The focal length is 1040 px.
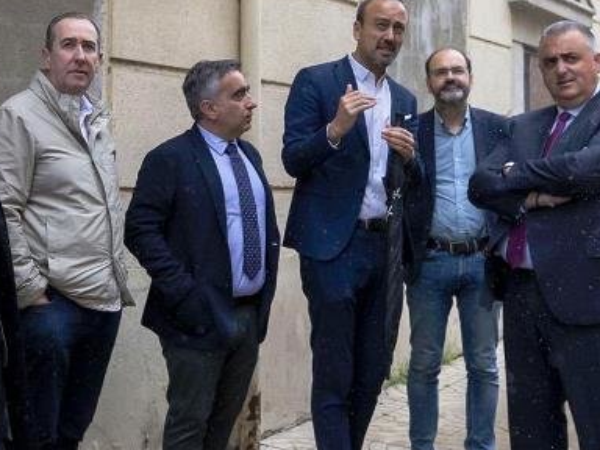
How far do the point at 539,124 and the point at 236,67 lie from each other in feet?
3.60

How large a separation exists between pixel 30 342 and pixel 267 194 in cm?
106

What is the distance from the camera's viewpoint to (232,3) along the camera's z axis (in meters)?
5.24

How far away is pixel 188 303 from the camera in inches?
140

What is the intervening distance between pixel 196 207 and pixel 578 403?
146 cm

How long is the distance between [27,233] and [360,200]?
1240mm

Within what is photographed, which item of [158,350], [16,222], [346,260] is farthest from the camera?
[158,350]

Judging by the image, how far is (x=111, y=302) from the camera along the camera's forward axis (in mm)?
3508

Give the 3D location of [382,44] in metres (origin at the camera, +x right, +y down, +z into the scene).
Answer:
(0.31, -0.67, 3.97)

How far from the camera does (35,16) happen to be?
161 inches

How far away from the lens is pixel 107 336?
3576 millimetres

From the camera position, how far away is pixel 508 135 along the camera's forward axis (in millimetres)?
4110

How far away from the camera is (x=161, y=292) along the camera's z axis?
3600 millimetres

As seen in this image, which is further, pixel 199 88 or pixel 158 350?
pixel 158 350

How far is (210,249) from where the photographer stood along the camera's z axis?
11.9ft

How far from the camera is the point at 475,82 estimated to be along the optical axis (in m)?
7.72

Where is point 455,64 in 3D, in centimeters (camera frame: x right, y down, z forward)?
(63, -64, 426)

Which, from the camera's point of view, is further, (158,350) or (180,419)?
(158,350)

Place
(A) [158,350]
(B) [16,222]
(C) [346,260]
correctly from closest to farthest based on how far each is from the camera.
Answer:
(B) [16,222], (C) [346,260], (A) [158,350]

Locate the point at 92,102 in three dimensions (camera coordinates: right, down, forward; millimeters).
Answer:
(-706, -415, 3617)

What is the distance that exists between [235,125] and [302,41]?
2.13 m

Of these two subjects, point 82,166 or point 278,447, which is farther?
point 278,447

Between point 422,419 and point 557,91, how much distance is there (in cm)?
164
